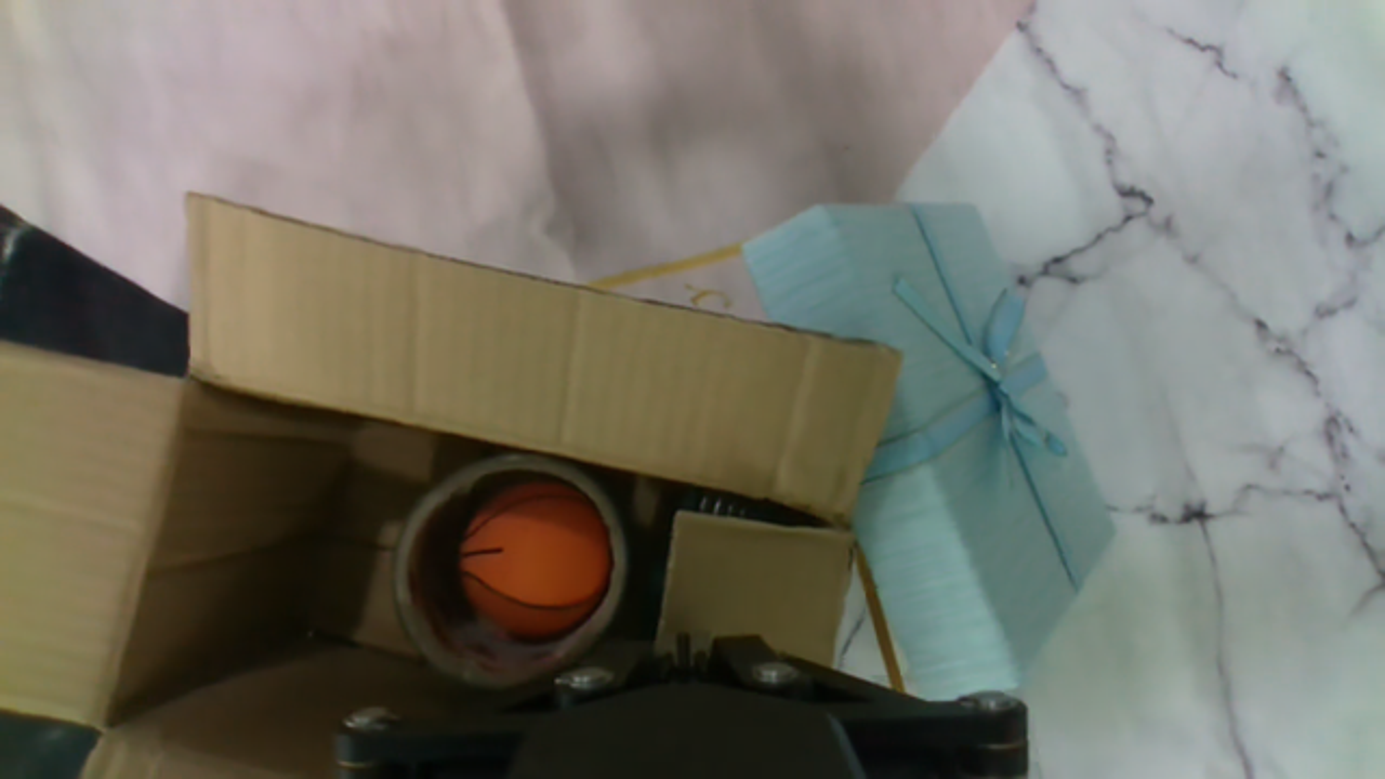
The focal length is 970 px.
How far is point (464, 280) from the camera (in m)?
0.266
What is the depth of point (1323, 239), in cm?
42.7
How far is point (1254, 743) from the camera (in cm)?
41.4
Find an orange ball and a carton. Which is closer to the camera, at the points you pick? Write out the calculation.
Orange ball: at (535, 544), depth ≈ 36.9 cm
Carton: at (208, 494), depth ≈ 31.4 cm
Comparison: 31.4 < 36.9
Answer: carton
